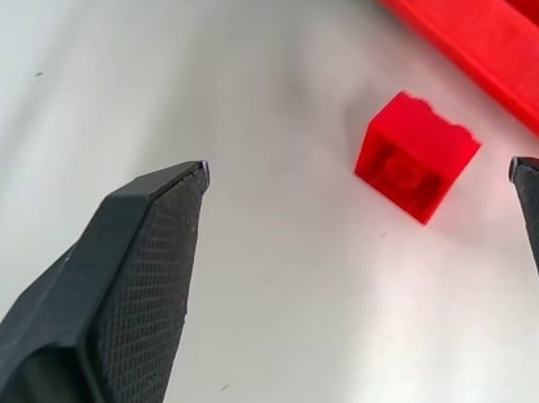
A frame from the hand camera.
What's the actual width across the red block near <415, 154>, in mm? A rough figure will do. 31 mm
